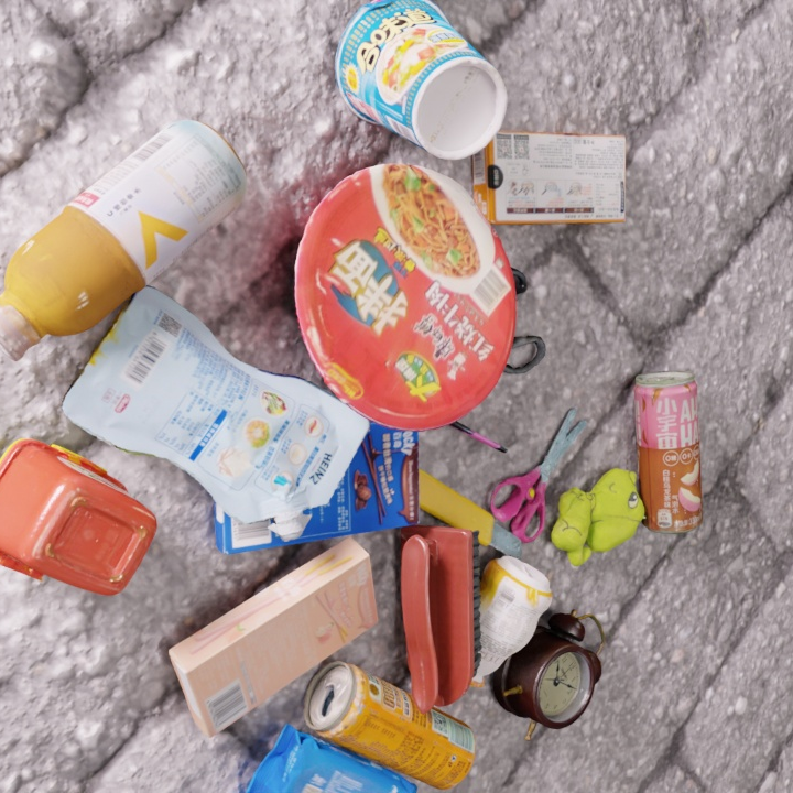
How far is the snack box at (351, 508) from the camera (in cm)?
75.4
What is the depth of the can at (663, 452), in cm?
95.1
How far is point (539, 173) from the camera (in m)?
0.843
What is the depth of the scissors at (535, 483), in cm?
90.2
